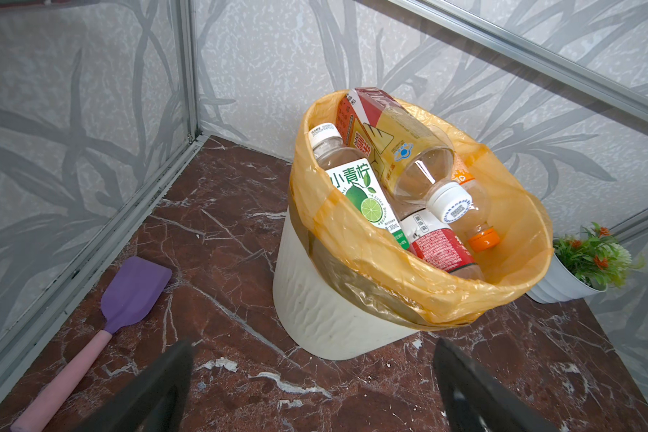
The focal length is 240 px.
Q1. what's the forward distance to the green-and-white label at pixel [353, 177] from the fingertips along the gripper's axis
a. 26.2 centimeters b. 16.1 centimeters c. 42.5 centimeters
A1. b

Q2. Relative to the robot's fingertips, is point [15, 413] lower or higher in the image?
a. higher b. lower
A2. b

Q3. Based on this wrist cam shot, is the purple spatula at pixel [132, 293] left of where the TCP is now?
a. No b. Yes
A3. b

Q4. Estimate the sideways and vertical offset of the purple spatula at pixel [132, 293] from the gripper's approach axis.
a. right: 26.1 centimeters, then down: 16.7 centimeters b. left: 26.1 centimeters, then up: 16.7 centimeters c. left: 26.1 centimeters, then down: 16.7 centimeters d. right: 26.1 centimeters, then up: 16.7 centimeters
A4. c

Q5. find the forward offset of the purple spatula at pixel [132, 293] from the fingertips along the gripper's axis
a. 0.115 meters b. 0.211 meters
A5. b

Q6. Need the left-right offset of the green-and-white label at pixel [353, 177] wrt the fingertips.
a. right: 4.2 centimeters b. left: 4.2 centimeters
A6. a

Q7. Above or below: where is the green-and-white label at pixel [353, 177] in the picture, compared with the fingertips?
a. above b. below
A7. a

